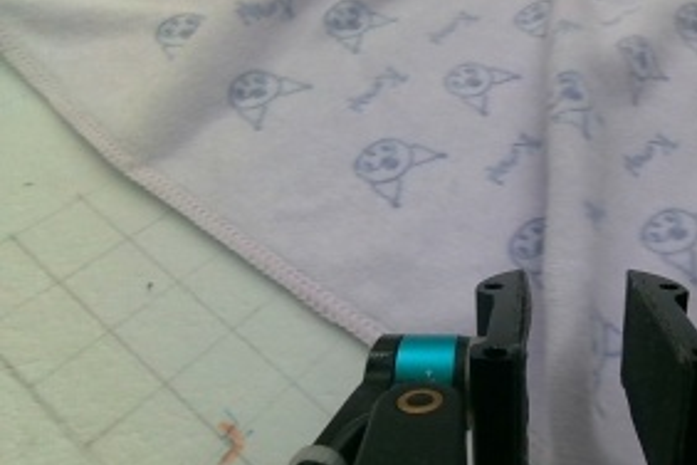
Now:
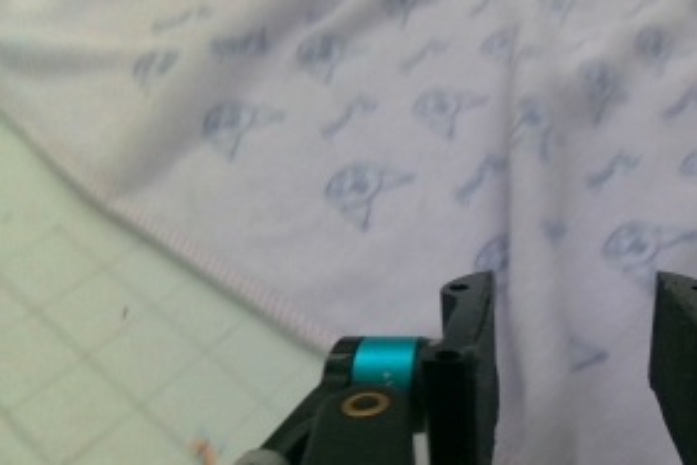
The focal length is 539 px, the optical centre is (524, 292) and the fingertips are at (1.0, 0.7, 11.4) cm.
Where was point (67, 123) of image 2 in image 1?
[88, 88]
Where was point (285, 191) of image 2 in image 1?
[312, 165]
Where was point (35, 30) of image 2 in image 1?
out of view
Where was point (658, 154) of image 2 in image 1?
out of view
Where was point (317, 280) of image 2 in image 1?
[346, 259]
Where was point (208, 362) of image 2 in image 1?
[235, 340]
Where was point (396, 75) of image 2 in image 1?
[427, 46]
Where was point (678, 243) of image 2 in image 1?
out of view
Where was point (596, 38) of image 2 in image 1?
[636, 12]
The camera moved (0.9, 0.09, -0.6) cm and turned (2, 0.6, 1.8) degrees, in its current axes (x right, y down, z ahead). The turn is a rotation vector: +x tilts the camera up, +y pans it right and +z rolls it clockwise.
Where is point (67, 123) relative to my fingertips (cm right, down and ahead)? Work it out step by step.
Same point in image 1: (88, 88)
Lens distortion: small
Corrected for the turn = (88, 88) rotated by (-2, -0.6, -1.8) degrees = (78, 121)
Shift in x = 78 − 67 = 11 px
Pixels from centre = 78 − 524 = -446 px
Depth = (focal length × move right − pixels from centre × move ahead) / shift = (539 × 0.9 − (-446) × (-0.6)) / 11 = (485.1 − 267.6) / 11 = 217.5 / 11 = 19.8 cm
Right of the camera ≈ -17.0 cm
Down from the camera ≈ -6.3 cm
From the fingertips = (right, down, depth) − fingertips = (-17.0, -6.3, 19.8) − (1.0, 0.7, 11.4) = (-18.0, -7.0, 8.4) cm
Between the fingers? no
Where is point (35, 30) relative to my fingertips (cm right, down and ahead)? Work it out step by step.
Same point in image 1: out of view, so can't triangulate
Depth ≈ 22.3 cm
Right of the camera ≈ -20.4 cm
Down from the camera ≈ -10.9 cm
From the fingertips = (right, down, depth) − fingertips = (-20.4, -10.9, 22.3) − (1.0, 0.7, 11.4) = (-21.4, -11.6, 10.9) cm
Between the fingers? no
